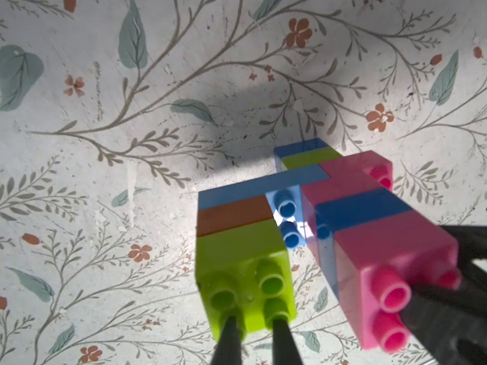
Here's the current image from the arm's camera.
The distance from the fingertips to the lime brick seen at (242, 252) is 2.6 centimeters.
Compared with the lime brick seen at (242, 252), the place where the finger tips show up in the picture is lower.
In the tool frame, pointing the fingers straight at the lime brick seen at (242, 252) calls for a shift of 0.8 centimeters to the left and 2.1 centimeters up.
